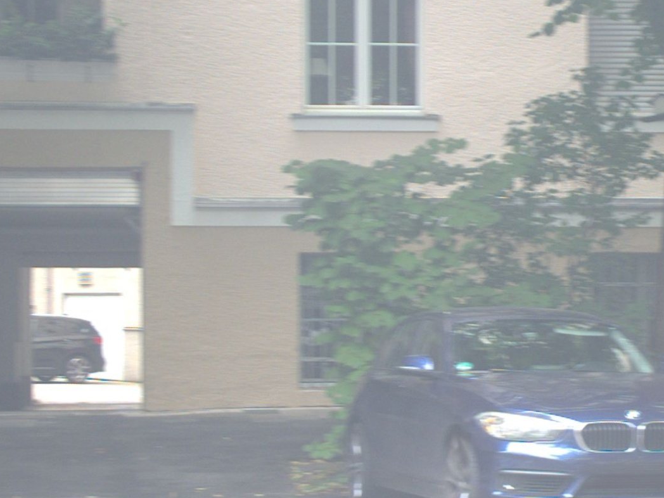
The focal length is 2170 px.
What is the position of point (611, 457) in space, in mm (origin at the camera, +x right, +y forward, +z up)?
(1606, 12405, -1190)

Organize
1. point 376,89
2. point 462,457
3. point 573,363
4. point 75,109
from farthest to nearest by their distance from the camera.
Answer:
point 376,89 → point 75,109 → point 573,363 → point 462,457

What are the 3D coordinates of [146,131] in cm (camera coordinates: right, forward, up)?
(-196, 2308, 124)

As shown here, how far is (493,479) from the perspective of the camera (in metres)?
12.6

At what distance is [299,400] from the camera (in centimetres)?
2320

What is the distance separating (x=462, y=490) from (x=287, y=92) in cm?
1057

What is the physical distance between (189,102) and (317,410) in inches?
140

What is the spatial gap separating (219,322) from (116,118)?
7.88 ft

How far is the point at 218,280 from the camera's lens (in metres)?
23.1

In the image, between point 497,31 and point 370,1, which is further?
point 370,1

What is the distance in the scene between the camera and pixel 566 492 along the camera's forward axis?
12375mm

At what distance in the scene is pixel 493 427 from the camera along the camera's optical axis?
1266 centimetres

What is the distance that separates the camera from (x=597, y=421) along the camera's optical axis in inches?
491

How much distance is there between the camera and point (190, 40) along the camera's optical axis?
76.3ft

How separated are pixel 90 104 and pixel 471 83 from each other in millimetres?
4107

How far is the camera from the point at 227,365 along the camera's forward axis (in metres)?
23.1

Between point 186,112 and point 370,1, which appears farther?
point 370,1

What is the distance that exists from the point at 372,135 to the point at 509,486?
442 inches

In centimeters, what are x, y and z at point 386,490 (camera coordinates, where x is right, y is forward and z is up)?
(39, 1538, -171)

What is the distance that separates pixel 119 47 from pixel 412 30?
478 cm

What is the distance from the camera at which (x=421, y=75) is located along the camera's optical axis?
2657 centimetres

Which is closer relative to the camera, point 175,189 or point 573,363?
point 573,363

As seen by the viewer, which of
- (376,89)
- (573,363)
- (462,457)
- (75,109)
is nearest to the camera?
(462,457)
